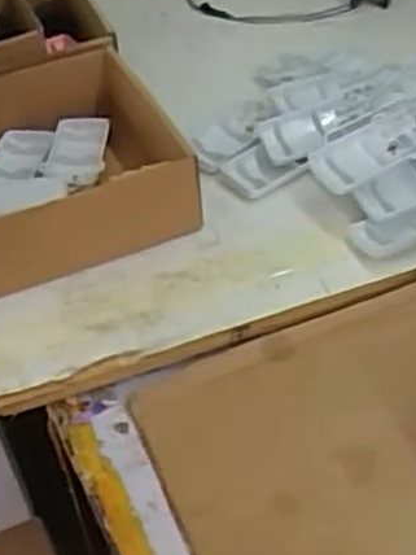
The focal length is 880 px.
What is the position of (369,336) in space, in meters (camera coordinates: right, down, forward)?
(0.109, 0.040, 0.591)

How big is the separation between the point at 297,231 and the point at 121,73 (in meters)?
0.197

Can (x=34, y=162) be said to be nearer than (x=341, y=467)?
No

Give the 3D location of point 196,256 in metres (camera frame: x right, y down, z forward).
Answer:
(-0.008, -0.016, 0.639)

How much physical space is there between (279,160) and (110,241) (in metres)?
0.158

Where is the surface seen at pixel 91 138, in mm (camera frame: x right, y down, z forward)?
(-98, -117, 738)

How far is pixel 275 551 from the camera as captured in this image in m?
0.496

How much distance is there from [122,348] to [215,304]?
2.86 inches

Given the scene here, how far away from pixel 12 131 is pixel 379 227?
0.311m

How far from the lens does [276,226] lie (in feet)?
2.185

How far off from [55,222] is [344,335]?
0.211 metres

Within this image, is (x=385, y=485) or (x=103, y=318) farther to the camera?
(x=103, y=318)

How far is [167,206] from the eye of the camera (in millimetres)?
625

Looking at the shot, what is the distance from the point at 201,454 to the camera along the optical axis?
549mm

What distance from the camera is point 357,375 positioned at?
569 mm

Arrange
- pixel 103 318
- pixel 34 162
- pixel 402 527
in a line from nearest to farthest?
pixel 402 527 → pixel 103 318 → pixel 34 162

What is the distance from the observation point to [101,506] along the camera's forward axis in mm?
528

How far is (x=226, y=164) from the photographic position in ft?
2.276

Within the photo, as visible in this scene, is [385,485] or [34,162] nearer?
[385,485]

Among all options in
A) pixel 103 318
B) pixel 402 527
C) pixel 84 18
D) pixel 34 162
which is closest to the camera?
pixel 402 527

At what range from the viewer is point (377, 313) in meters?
0.605

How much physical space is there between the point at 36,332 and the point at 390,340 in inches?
9.37

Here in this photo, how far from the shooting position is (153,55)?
85.5 centimetres
